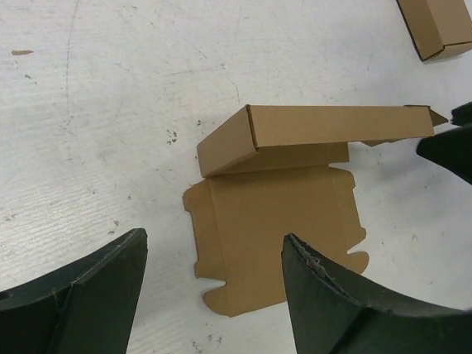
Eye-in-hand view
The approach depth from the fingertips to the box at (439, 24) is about 30.8 centimeters.
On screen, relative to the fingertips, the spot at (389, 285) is lower.
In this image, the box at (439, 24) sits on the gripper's right.
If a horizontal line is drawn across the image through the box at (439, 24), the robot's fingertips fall below it.
